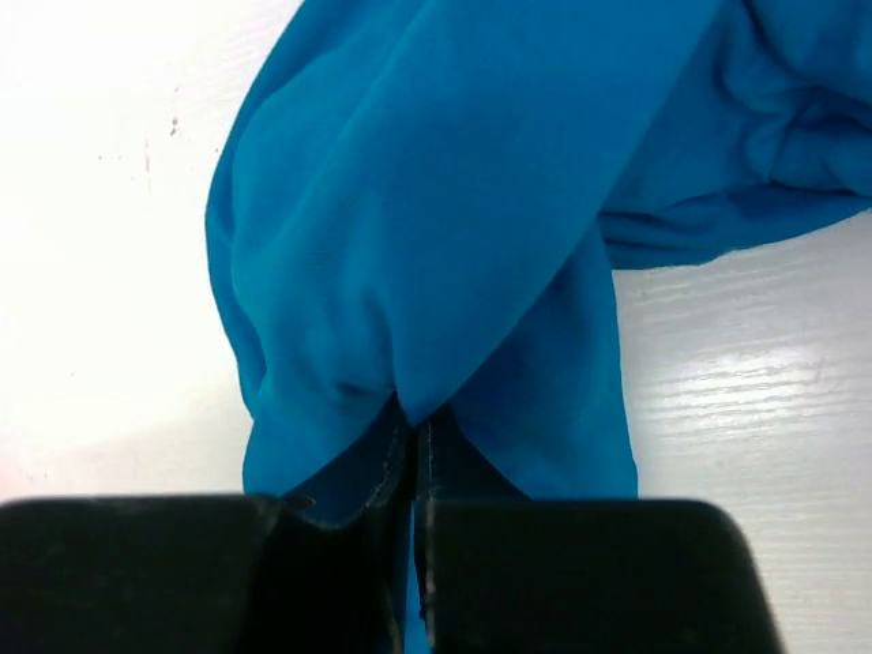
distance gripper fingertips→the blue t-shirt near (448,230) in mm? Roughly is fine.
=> 51
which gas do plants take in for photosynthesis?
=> Carbon dioxide
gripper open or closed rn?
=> Closed, or very nearly
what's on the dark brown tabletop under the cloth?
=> The surface is white, not dark brown.
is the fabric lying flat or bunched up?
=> It's bunched up, with loose folds and creases.
